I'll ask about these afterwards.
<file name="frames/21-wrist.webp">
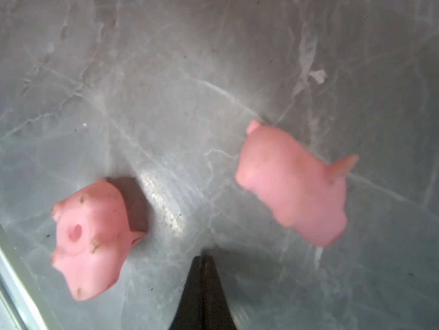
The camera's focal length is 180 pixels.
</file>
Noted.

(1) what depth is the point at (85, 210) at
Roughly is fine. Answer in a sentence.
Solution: By my estimate, the point at (85, 210) is 8 centimeters from the camera.
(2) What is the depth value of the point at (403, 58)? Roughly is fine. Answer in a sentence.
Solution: From where the picture was taken, the point at (403, 58) is about 9 centimeters away.
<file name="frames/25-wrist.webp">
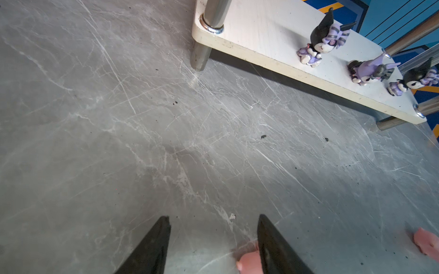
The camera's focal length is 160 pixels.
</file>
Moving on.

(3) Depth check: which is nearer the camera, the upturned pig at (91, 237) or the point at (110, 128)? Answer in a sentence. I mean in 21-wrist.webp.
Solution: Of the upturned pig at (91, 237) and the point at (110, 128), the one in front from the camera's view is the upturned pig at (91, 237).
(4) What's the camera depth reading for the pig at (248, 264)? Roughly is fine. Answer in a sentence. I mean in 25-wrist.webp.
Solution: The depth of the pig at (248, 264) is 15 centimeters.
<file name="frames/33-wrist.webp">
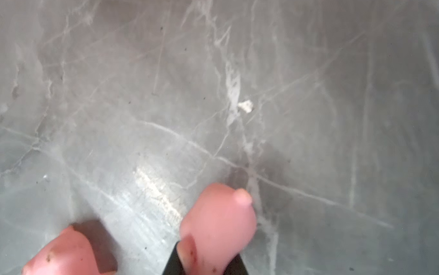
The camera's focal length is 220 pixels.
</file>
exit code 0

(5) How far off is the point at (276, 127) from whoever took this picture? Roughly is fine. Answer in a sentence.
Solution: The z-distance from the camera to the point at (276, 127) is 12 centimeters.
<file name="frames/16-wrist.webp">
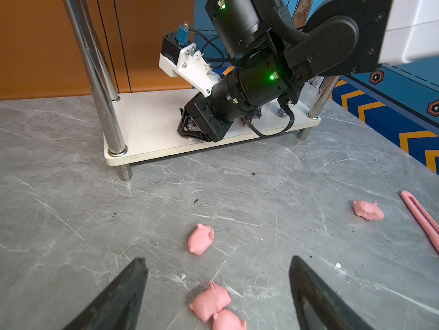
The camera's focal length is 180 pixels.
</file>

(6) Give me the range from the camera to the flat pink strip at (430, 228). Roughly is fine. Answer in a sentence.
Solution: The distance between the lens and the flat pink strip at (430, 228) is 37 centimeters.
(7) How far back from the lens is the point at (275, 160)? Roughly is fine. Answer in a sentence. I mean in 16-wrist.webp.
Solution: Along the camera's viewing axis, the point at (275, 160) is 45 centimeters out.
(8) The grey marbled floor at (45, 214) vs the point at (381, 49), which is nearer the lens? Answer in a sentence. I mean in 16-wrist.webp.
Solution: Measured from the camera, the closer of the grey marbled floor at (45, 214) and the point at (381, 49) is the point at (381, 49).
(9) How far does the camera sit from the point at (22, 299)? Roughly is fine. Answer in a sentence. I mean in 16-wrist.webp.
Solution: The point at (22, 299) has a depth from the camera of 22 centimeters.
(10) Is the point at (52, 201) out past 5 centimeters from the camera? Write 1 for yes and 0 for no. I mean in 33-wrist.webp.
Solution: 1
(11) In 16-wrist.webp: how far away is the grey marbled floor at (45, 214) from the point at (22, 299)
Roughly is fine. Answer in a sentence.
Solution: distance from the point at (22, 299) to the grey marbled floor at (45, 214) is roughly 11 centimeters
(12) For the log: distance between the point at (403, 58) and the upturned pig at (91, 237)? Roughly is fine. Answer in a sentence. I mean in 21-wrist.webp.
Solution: The upturned pig at (91, 237) lies at a distance from the point at (403, 58) of about 15 centimeters.
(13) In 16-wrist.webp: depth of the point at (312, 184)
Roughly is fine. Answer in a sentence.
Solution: From the lens, the point at (312, 184) is about 42 centimeters away.
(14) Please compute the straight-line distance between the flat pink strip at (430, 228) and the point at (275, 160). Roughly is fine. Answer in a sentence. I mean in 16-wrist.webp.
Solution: The 3D distance between the flat pink strip at (430, 228) and the point at (275, 160) comes to 32 centimeters.
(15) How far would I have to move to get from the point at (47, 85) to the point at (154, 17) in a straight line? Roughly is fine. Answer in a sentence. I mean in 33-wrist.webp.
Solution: The distance from the point at (47, 85) to the point at (154, 17) is 8 centimeters.
